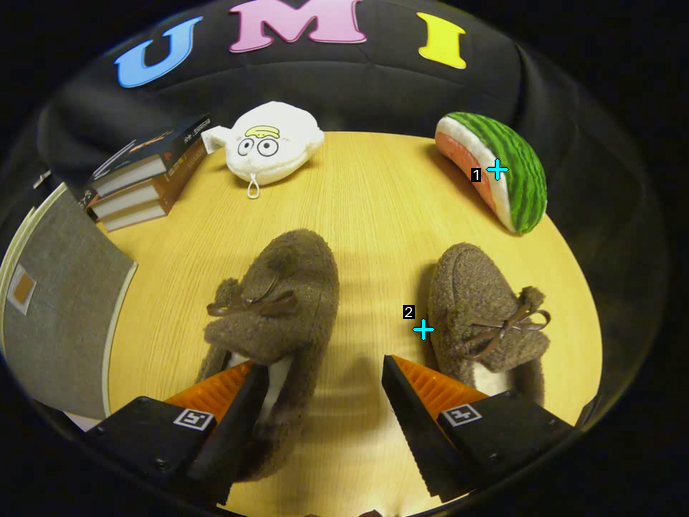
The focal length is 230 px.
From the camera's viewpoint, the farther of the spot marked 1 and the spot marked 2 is the spot marked 1.
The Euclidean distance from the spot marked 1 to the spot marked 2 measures 26.8 cm.
